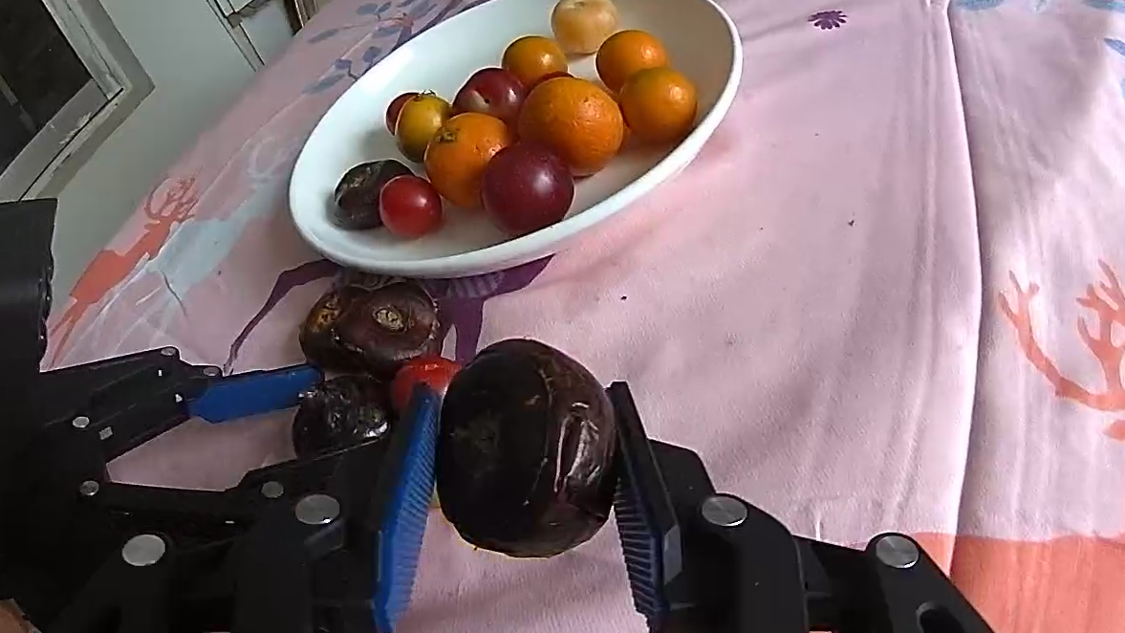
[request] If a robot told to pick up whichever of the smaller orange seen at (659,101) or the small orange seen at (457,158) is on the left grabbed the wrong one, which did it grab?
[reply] The smaller orange.
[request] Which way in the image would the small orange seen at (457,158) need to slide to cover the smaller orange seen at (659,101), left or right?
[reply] Right.
